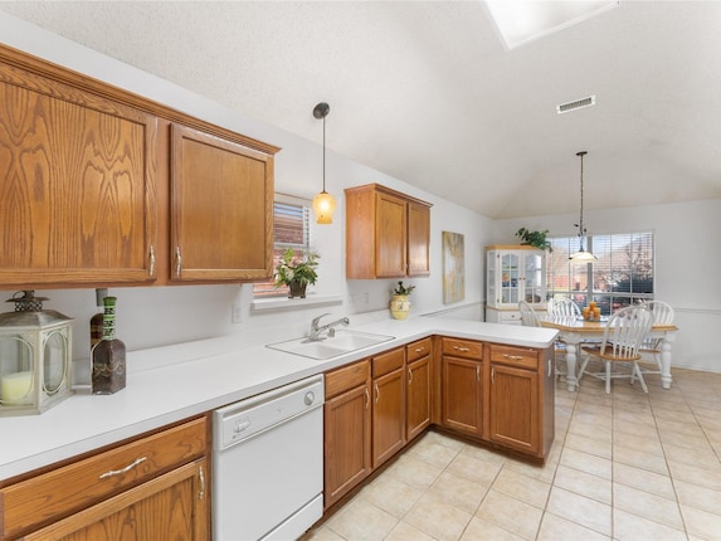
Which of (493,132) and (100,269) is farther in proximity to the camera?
(493,132)

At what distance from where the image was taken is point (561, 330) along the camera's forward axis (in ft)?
13.5

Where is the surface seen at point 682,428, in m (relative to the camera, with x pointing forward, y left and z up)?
(3.14, -2.86, -1.41)

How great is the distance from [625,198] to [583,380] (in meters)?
2.88

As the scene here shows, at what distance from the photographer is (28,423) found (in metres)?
1.08

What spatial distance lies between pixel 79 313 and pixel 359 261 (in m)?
1.95

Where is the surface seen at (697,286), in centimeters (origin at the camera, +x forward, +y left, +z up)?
(495, -471, -22)

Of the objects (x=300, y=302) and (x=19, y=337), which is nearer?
(x=19, y=337)

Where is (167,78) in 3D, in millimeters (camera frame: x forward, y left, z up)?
(1825, 1056, 1049)

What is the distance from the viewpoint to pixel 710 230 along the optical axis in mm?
4866

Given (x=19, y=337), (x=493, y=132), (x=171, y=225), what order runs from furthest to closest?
(x=493, y=132)
(x=171, y=225)
(x=19, y=337)

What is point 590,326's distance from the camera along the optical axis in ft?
13.3

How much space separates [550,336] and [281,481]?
215cm

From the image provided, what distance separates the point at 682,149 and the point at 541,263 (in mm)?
2428

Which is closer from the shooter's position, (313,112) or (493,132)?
(313,112)

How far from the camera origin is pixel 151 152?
1.42 meters

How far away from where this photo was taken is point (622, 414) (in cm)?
343

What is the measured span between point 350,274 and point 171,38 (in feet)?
6.58

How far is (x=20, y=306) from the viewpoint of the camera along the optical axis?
48.9 inches

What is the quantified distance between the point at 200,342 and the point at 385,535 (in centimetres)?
147

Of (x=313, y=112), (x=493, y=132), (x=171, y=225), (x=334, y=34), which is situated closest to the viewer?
(x=171, y=225)

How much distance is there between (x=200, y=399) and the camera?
133cm

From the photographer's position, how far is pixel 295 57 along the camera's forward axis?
79.7 inches
